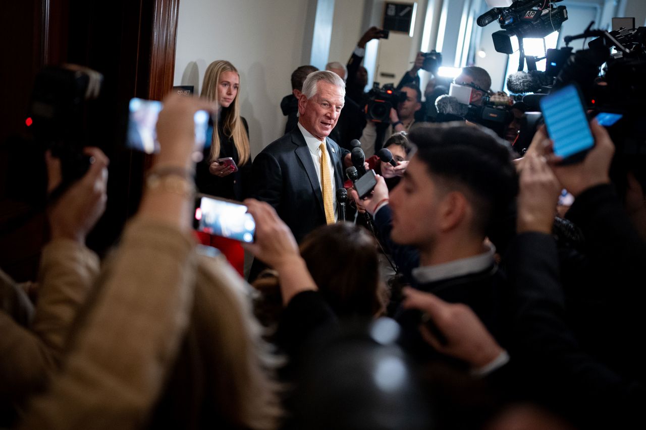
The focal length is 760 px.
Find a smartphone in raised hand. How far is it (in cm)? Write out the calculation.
Pixel: (567, 124)
Edge pixels: (558, 89), (577, 161)
Apparent span = √((577 - 558)² + (161 - 89)²) = 74 px
Physical span ≈ 14.6 cm
Depth = focal length × physical span / apparent span = 760 × 14.6 / 74 = 149.9 cm
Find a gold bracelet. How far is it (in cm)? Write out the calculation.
Pixel: (170, 184)
Edge pixels: (146, 179), (194, 189)
Apparent span = √((194 - 146)² + (189 - 179)²) = 49 px
Physical span ≈ 7.5 cm
Depth = focal length × physical span / apparent span = 760 × 7.5 / 49 = 116.3 cm
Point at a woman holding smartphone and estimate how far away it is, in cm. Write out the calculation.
Pixel: (226, 153)
Edge pixels: (222, 60), (241, 275)
Apparent span = √((241 - 222)² + (275 - 60)²) = 216 px
Physical span ≈ 84.8 cm
Depth = focal length × physical span / apparent span = 760 × 84.8 / 216 = 298.4 cm
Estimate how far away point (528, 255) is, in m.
1.431
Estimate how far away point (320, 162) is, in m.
2.485
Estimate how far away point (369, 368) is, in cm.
104.7
